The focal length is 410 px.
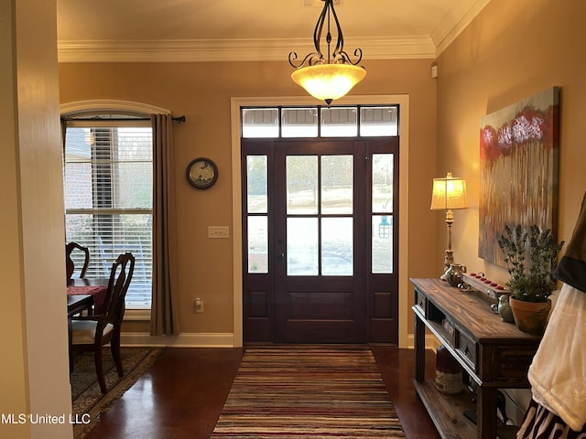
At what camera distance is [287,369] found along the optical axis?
359 centimetres

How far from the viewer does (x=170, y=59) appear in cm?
401

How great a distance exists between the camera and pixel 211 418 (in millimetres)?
2812

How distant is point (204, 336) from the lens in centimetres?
418

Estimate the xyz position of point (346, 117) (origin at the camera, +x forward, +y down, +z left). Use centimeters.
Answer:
(407, -101, -53)

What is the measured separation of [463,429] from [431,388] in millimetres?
565

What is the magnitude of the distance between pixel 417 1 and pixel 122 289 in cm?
324

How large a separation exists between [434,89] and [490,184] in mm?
1620

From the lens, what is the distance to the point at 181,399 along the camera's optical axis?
3.09 m

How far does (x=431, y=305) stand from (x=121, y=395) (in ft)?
7.90

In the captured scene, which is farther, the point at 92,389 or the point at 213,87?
the point at 213,87

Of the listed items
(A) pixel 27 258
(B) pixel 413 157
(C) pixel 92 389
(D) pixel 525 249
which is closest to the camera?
(A) pixel 27 258

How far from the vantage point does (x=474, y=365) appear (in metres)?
1.92

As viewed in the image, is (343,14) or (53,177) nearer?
(53,177)

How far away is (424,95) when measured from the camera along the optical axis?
397 centimetres

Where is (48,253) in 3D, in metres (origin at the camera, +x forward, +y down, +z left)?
(1.38, 0.12, 0.82)

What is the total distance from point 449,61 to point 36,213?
346 cm

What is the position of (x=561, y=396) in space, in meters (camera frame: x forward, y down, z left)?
(1.37, 0.59, -0.90)

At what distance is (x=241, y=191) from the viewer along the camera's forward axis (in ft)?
13.4

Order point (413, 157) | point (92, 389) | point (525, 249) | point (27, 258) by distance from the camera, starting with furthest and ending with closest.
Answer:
point (413, 157)
point (92, 389)
point (525, 249)
point (27, 258)

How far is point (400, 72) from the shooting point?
13.0ft

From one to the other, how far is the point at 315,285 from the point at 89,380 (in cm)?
216

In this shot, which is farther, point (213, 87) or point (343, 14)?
point (213, 87)
